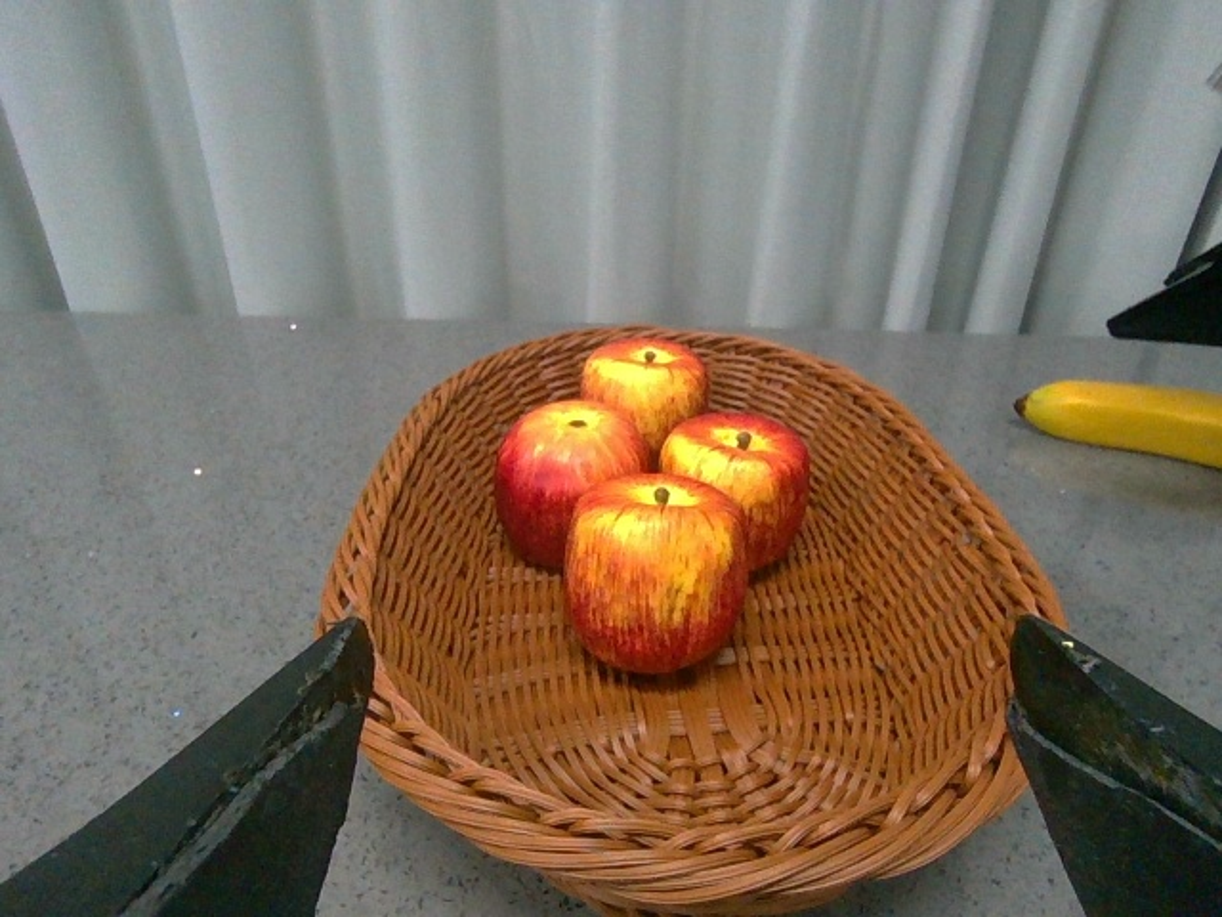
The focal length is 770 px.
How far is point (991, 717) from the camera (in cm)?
19.8
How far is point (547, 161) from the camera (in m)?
0.63
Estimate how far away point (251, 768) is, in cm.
7.1
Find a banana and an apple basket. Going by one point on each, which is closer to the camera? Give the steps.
Banana: at (1169, 421), depth: about 44.9 cm
Apple basket: at (821, 759), depth: about 24.9 cm
Comparison: 24.9 < 44.9
Closer to the camera: apple basket
